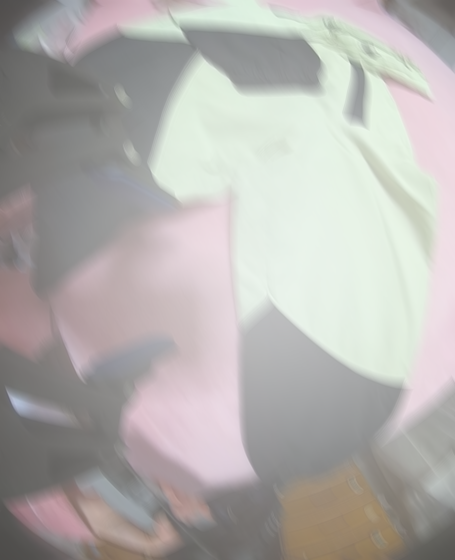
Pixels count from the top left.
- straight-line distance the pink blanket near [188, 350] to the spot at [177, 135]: 9 inches
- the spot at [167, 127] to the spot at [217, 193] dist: 4 inches
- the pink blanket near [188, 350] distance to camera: 7 inches
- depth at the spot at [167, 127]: 7 inches
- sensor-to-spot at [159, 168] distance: 7 inches
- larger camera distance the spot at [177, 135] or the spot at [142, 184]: the spot at [177, 135]
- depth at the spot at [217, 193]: 8 inches
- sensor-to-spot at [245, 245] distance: 8 inches
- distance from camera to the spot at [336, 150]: 8 inches
